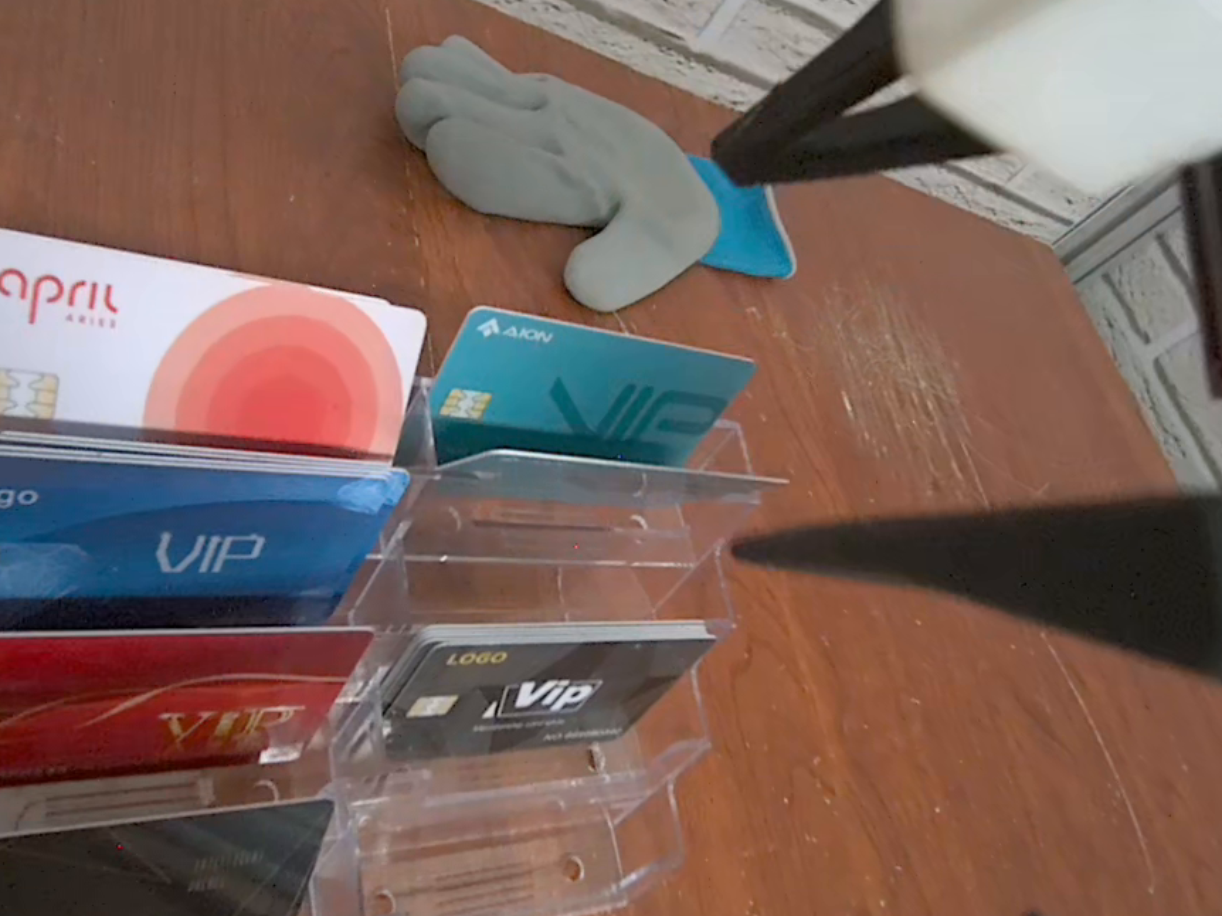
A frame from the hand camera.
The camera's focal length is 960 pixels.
In distance from the camera, the blue card located at (29, 539) compared with the grey glove is closer.
In camera directions, the grey glove located at (549, 156) must be moved to the black card located at (142, 901) by 0.086m left, 0.206m down and 0.232m back.
direction to move the blue card located at (29, 539) to reach the grey glove, left or right: right
For the teal credit card located at (549, 386) to get to the black card located at (142, 901), it must be dragged across the image to the left.
the on-screen vertical direction for getting the grey glove to the blue card located at (29, 539) is down
Toward the teal credit card located at (549, 386), the black card located at (142, 901) must move in the image in this vertical direction: up.
